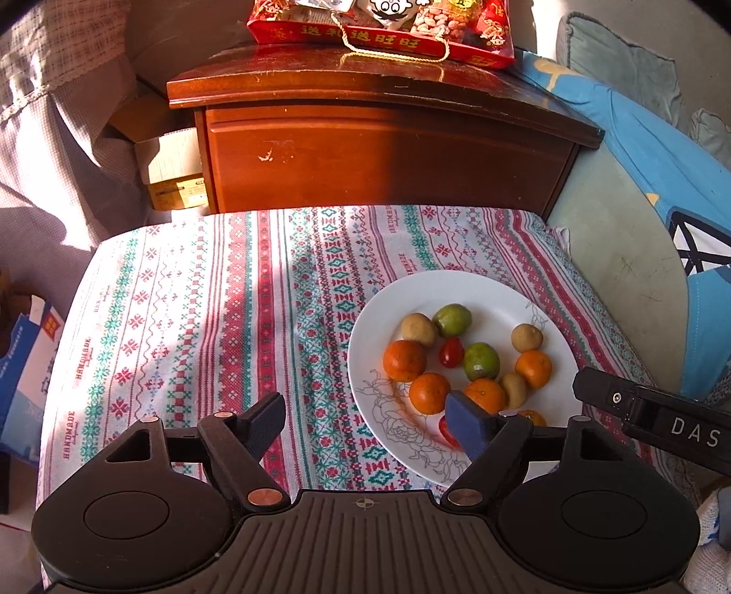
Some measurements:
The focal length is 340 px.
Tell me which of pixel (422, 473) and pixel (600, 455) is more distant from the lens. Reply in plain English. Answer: That would be pixel (422, 473).
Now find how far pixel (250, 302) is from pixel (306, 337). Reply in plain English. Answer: Roughly 6.3 cm.
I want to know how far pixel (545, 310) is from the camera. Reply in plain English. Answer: It's 32.4 cm away.
